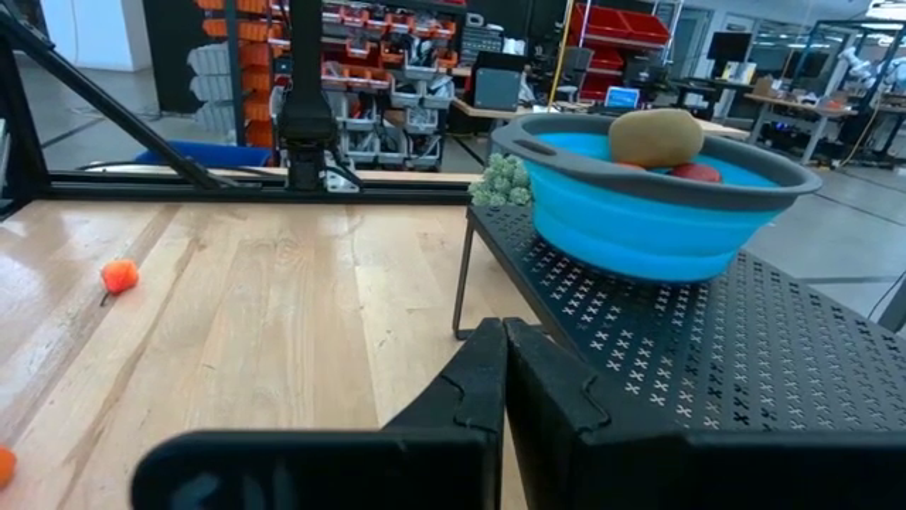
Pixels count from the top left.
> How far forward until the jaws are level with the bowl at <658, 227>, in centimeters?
About 15.1 cm along the axis.
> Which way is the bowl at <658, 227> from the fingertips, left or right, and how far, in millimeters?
Maybe 104 mm right.
